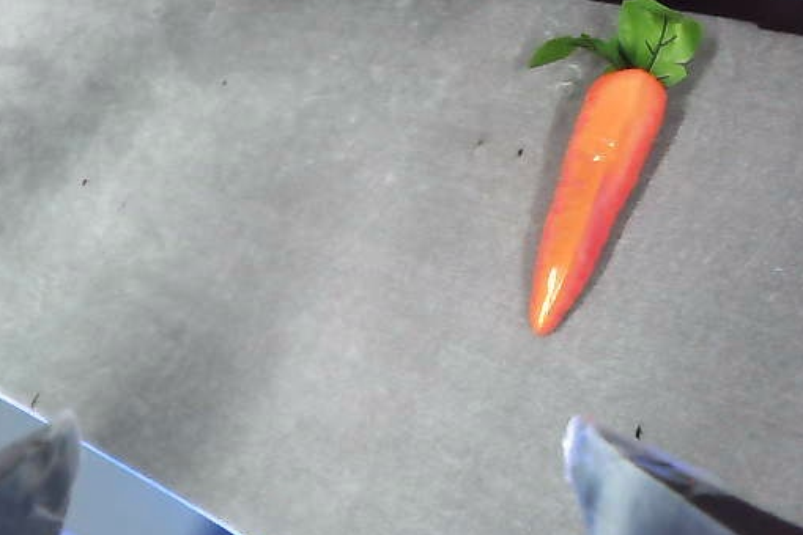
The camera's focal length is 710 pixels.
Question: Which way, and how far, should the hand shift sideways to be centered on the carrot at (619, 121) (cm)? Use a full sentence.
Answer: The horizontal offset in the image from the tool tip to the carrot at (619, 121) is 14.3 centimeters to the right.

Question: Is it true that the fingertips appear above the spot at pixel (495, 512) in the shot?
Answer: Yes.

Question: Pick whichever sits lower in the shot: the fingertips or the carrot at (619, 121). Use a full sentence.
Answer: In the shot, the fingertips appear lower than the carrot at (619, 121).

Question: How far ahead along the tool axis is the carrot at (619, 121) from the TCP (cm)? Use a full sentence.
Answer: In the gripper's forward direction, the gap from the tips to the carrot at (619, 121) measures 24.1 centimeters.

